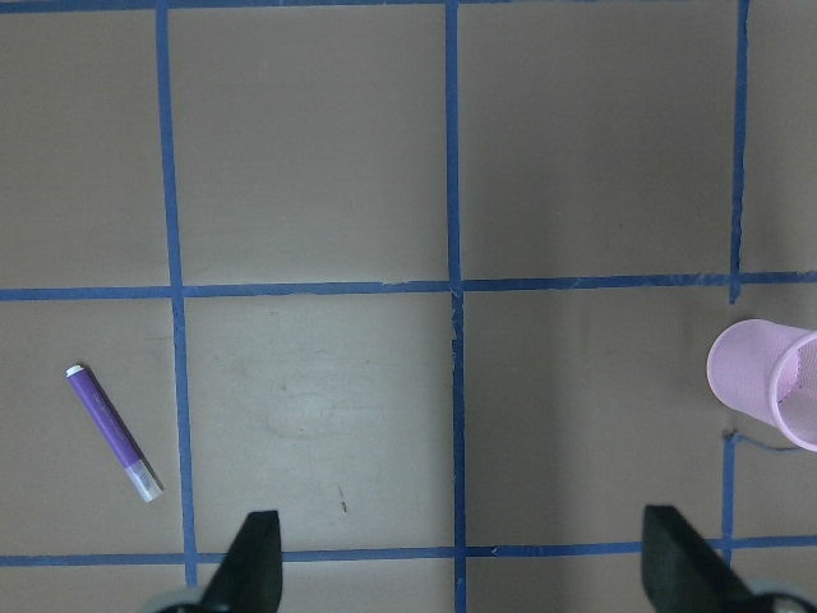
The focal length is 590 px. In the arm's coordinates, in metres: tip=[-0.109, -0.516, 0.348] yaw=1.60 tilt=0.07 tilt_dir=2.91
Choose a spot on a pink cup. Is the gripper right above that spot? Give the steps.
Pink cup: at (761, 364)
Going straight down, the gripper lands at: (422, 357)
Gap right in the picture ≈ 0.249 m
Gap up in the picture ≈ 0.000 m
Picture right, in the arm's axes = (cos(yaw), sin(yaw)) = (cos(1.60), sin(1.60)) = (-0.029, 1.000)
Picture up, in the arm's axes = (-sin(yaw), cos(yaw)) = (-1.000, -0.029)
Move = gap right × picture right + gap up × picture up = 0.249 × (-0.029, 1.000) + 0.000 × (-1.000, -0.029) = (-0.007, 0.249) m
Target = tip + move = (-0.109, -0.516) + (-0.007, 0.249) = (-0.116, -0.267) m
Distance to move = √((-0.007)² + 0.249²) = 0.249 m
Lined up (within 0.02 m)? 0.249 ≥ 0.02, so no
